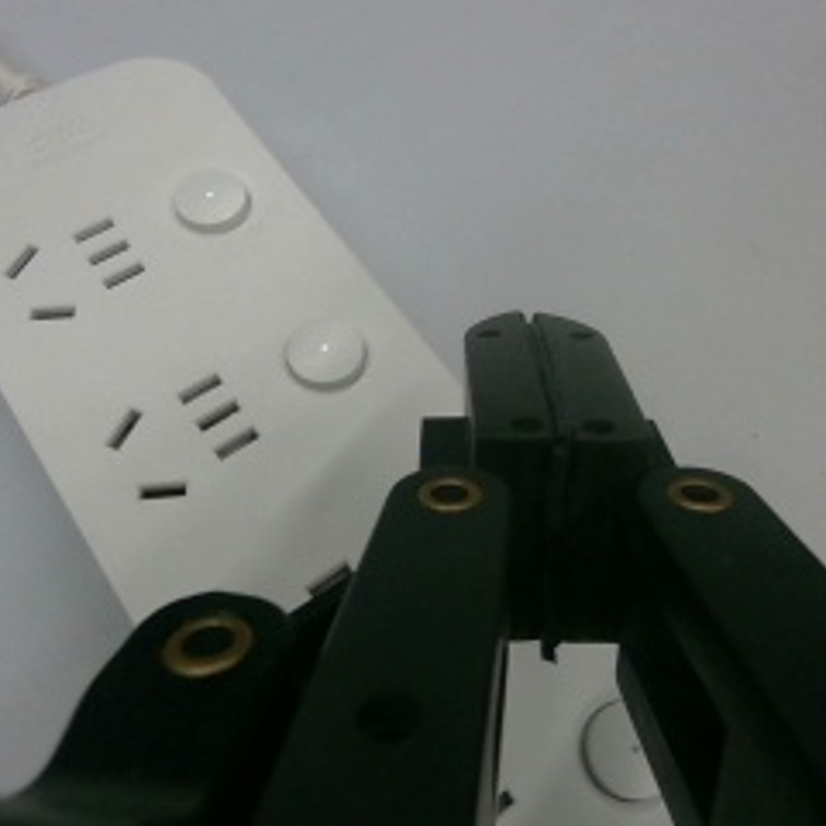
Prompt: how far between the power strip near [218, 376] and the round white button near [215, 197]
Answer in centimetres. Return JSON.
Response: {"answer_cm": 4}

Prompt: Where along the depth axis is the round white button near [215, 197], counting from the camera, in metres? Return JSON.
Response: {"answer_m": 0.15}

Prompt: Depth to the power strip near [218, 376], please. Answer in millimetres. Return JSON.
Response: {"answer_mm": 136}

